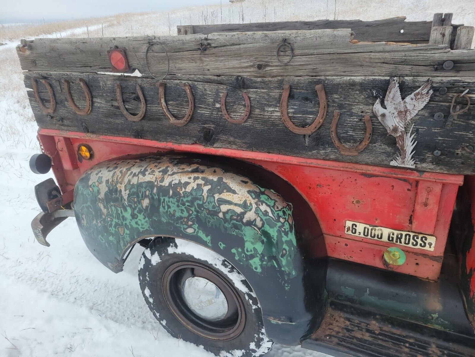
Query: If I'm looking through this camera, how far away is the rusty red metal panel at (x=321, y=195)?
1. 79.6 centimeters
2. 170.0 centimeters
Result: 2
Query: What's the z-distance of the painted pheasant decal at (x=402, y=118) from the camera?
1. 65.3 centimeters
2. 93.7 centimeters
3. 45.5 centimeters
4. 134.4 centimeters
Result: 4
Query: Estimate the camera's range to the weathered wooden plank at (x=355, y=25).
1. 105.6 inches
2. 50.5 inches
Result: 1
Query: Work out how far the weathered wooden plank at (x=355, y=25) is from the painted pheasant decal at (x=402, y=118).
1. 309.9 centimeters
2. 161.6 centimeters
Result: 2
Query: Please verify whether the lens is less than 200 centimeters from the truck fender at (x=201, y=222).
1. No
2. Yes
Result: 2
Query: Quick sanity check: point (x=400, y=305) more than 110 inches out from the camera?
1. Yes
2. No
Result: 2
